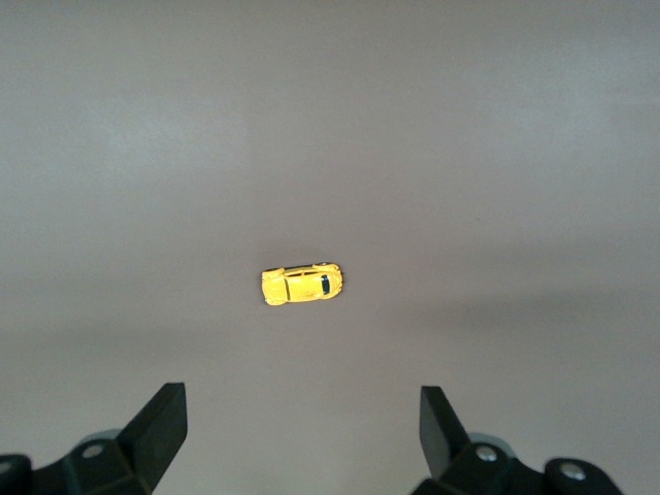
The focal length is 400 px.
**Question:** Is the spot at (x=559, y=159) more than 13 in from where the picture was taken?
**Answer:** Yes.

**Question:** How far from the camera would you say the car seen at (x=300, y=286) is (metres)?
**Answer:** 0.512 m.

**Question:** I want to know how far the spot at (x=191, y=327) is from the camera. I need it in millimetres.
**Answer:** 563 mm.

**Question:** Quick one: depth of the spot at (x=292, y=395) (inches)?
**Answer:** 22.7 in.

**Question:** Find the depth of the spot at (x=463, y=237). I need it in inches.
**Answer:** 20.6 in.

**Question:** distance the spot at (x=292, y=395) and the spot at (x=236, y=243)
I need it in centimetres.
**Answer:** 23.3 cm.

